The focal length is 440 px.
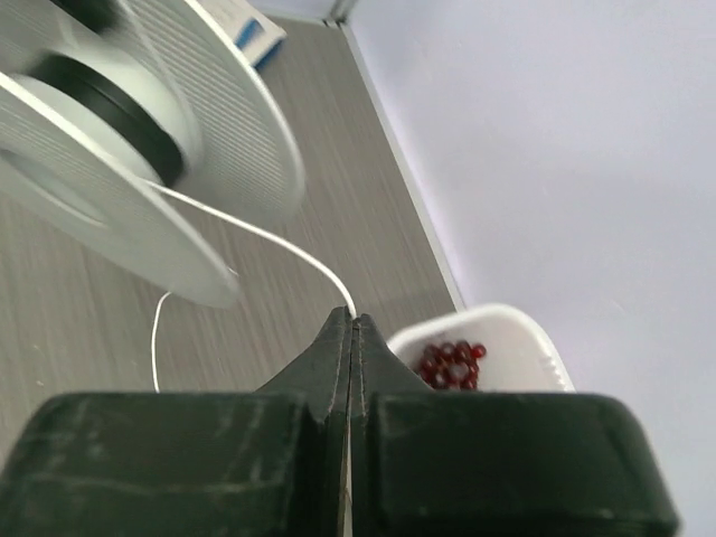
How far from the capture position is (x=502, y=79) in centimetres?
59.7

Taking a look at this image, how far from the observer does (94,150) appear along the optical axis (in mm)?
137

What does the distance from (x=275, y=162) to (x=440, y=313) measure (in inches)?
19.66

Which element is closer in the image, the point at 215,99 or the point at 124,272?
the point at 215,99

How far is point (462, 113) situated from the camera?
66.3 cm

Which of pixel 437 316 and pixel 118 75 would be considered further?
pixel 437 316

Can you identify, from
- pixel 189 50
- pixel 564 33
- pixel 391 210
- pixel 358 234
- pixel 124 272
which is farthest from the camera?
pixel 391 210

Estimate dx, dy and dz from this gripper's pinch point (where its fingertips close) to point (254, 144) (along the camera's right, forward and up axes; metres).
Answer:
(-0.046, 0.053, 0.075)

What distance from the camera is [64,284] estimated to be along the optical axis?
43.2 cm

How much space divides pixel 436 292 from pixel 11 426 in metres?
0.528

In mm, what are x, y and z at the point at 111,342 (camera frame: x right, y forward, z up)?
(-248, 434, -75)

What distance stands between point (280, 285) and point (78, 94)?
38.2cm

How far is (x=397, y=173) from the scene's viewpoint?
73.3 cm

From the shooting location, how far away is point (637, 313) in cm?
50.7

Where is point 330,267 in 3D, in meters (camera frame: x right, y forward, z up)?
(-0.040, 0.597, 0.000)

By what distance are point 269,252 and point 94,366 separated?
230 mm

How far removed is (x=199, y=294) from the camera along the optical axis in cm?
23.3

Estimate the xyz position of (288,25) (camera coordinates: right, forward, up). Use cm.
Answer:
(-12.1, 73.2, 40.9)

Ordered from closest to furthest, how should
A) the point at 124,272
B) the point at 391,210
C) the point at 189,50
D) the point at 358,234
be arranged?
the point at 189,50
the point at 124,272
the point at 358,234
the point at 391,210

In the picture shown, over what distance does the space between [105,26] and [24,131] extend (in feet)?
0.191

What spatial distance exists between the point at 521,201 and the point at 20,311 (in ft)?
1.946

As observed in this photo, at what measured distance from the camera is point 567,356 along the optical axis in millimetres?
587

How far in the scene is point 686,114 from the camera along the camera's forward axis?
43.9 cm

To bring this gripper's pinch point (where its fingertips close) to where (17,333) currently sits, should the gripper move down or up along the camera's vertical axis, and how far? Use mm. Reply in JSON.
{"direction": "down", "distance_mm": 43}

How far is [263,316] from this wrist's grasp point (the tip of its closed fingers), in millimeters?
393

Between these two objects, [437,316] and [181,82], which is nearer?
[181,82]

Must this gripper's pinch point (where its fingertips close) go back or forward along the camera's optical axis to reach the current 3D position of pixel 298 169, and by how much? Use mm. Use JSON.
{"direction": "forward", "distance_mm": 58}
